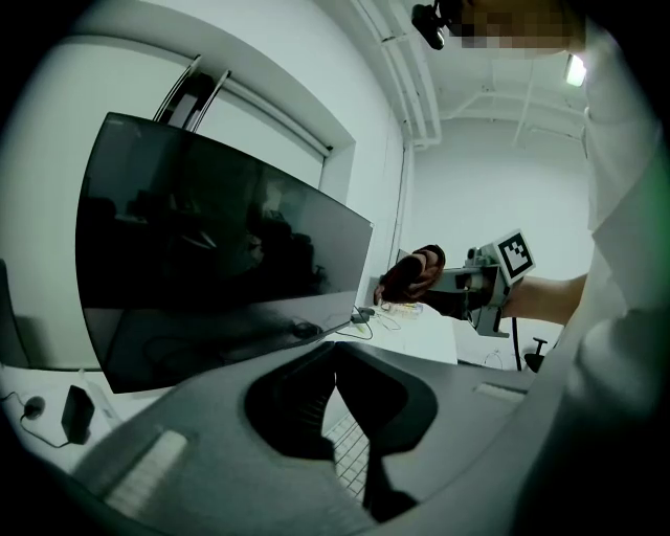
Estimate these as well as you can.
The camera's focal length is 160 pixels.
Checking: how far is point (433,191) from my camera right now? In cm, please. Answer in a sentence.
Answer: The depth of point (433,191) is 174 centimeters.
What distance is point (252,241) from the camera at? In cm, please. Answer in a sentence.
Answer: Point (252,241) has a depth from the camera of 23 centimeters.
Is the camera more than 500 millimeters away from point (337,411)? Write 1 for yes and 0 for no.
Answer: 0
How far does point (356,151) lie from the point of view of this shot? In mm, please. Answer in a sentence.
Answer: Point (356,151) appears at a camera distance of 818 millimeters.
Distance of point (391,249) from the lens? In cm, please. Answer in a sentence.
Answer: From where the picture was taken, point (391,249) is about 175 centimeters away.
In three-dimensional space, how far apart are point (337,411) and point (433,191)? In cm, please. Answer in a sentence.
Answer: The vector from point (337,411) to point (433,191) has a length of 234 centimeters.
